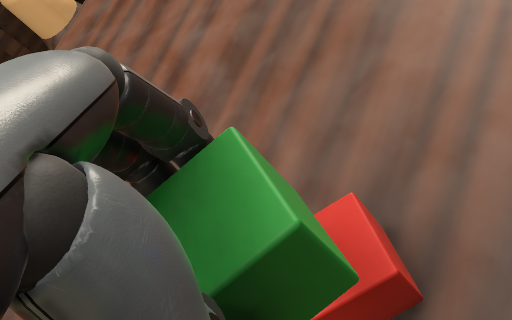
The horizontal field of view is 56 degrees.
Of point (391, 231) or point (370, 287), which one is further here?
point (391, 231)

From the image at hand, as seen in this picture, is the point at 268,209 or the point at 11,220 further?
the point at 268,209

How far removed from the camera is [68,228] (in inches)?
3.21

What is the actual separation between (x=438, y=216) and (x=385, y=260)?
0.218 feet

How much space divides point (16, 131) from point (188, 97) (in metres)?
0.361

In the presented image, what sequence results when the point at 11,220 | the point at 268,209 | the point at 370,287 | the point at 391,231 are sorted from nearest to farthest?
the point at 11,220
the point at 268,209
the point at 370,287
the point at 391,231

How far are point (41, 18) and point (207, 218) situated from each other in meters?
1.512

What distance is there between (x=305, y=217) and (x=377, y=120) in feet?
0.626

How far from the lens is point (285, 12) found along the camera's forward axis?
0.428 metres

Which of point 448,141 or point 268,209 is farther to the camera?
point 448,141

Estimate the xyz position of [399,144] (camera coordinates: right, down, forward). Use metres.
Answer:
(0.091, -0.010, 0.307)

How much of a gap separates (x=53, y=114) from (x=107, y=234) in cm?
2.7

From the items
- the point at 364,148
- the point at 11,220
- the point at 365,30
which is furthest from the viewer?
the point at 365,30

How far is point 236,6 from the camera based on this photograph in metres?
0.469

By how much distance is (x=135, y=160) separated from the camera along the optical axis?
0.181 metres

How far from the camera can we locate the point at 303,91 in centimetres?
37.1

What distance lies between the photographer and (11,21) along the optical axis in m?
1.759

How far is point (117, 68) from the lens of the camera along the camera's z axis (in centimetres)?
13.5

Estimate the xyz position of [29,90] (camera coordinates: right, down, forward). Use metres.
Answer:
(-0.043, -0.013, 0.093)

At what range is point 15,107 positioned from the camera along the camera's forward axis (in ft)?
0.282

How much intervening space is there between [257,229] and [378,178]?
18.3cm

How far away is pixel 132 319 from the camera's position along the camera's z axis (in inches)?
3.48

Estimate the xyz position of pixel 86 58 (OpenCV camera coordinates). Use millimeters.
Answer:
(-42, -25, 120)
